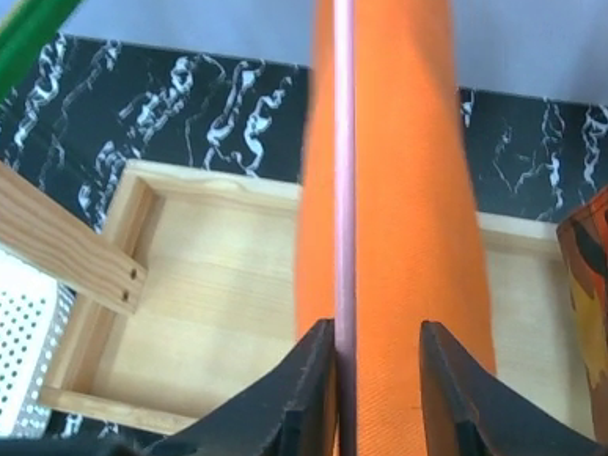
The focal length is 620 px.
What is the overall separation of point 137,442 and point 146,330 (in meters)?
0.101

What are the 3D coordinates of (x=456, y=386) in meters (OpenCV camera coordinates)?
(0.024, 0.025, 0.096)

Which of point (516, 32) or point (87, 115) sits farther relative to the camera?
point (87, 115)

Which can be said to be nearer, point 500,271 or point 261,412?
point 261,412

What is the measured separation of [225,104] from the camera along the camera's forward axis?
69.3cm

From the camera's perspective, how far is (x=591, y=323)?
390 millimetres

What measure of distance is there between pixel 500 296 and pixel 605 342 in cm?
18.5

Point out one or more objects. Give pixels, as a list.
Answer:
- trousers [395, 183]
- pink wire [341, 107]

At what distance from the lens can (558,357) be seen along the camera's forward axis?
515 mm

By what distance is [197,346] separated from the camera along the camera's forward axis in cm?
58.6

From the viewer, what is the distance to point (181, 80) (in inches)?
28.20

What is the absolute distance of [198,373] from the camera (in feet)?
1.887

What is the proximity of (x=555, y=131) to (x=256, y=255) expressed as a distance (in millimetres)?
326

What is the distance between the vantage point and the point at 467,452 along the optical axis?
0.072 meters

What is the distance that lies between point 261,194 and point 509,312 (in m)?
0.253

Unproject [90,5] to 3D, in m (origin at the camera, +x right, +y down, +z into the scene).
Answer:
(-0.227, -0.238, 0.703)

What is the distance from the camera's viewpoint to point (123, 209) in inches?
23.84

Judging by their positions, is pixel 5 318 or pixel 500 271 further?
pixel 5 318
